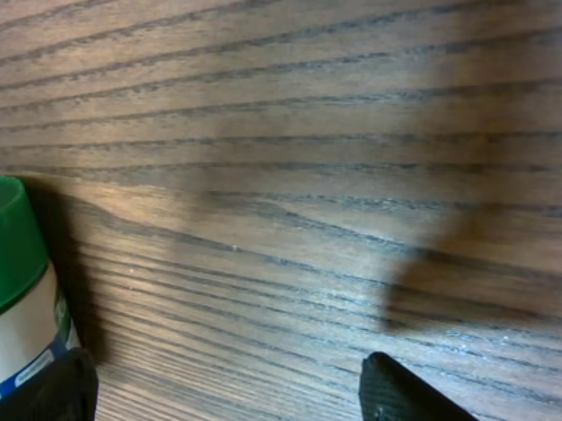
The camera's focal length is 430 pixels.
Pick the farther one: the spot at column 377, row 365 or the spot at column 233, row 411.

the spot at column 233, row 411

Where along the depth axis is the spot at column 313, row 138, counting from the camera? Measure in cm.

about 9.4 cm

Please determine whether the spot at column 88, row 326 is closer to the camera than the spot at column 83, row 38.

no

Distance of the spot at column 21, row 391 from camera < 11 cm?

yes

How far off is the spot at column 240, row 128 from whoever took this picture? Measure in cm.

about 9.9 cm

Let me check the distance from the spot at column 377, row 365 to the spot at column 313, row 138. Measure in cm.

about 4.9 cm

